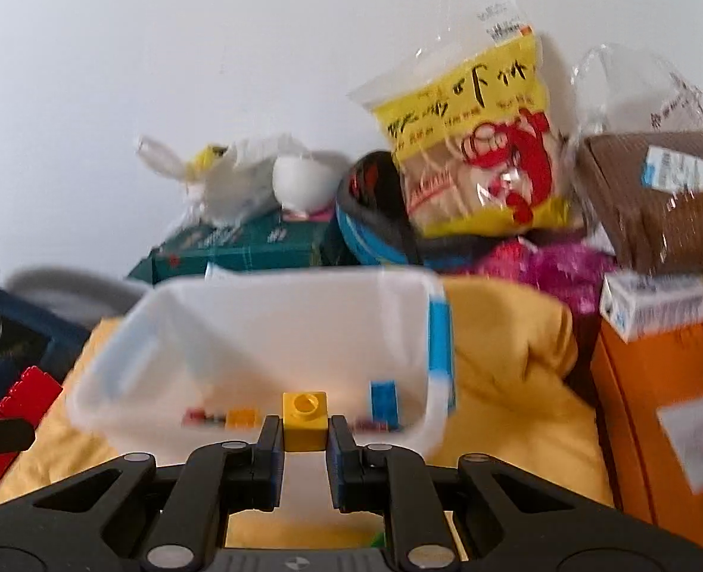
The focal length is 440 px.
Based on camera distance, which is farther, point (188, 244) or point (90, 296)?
point (90, 296)

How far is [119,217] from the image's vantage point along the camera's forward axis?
828 millimetres

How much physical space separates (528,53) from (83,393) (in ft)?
1.974

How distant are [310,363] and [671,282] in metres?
0.360

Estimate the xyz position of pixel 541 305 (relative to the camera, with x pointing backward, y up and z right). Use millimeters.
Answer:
(-390, -15, 179)

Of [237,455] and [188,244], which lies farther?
[188,244]

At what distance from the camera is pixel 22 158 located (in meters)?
0.768

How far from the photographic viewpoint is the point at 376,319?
39.6 centimetres

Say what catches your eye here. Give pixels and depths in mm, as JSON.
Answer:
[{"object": "small yellow brick", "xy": [305, 420], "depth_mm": 126}, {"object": "translucent plastic bin", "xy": [262, 328], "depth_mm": 422}]

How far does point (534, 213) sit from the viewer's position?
46.0 cm

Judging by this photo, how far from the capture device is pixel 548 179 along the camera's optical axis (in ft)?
1.482

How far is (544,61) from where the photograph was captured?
52.3cm

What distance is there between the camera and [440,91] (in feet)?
1.826

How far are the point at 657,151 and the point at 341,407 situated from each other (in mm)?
447

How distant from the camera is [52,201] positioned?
2.695 ft

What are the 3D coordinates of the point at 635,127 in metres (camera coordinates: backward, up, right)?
(-0.453, 0.205, 0.362)

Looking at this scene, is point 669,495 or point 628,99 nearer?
point 669,495

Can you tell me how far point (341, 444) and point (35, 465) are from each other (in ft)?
1.492
